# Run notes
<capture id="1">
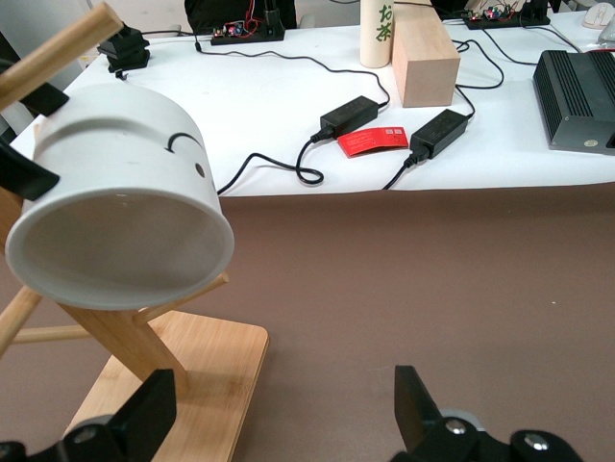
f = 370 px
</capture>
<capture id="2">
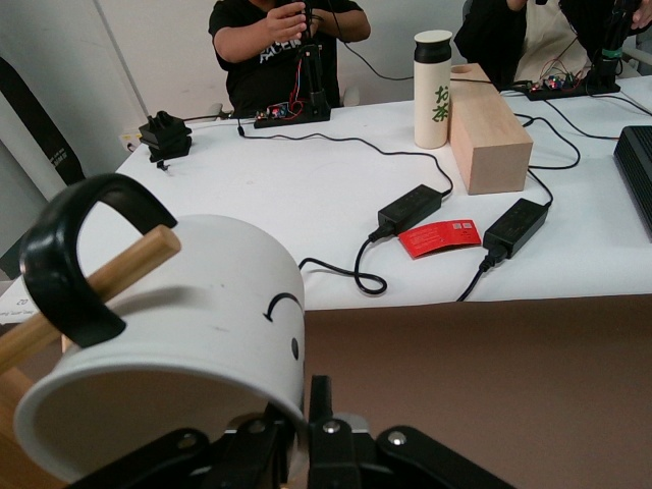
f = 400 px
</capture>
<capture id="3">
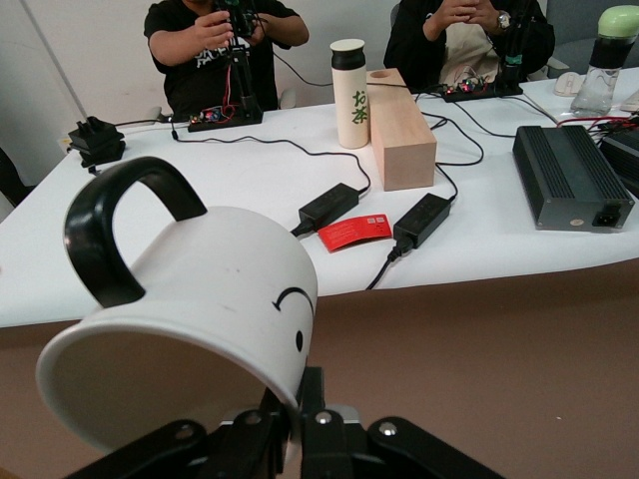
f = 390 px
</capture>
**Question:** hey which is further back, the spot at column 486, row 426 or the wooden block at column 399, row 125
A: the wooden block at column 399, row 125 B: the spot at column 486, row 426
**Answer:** A

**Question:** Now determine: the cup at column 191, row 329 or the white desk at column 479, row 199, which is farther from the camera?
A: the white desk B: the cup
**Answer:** A

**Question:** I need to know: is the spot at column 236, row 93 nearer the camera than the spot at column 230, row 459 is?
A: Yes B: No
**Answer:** B

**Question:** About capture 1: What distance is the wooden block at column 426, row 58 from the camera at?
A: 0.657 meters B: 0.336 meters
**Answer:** A

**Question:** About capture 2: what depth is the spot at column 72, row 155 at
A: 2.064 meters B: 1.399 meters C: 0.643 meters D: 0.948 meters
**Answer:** A

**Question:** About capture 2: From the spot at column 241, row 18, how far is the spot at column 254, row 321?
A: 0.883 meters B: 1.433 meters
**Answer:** B

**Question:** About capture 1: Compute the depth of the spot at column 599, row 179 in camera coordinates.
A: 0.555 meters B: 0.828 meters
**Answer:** A

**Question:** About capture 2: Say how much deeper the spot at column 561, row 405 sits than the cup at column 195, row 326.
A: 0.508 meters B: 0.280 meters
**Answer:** B

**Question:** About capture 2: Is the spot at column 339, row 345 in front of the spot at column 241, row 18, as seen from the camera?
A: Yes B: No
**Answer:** A

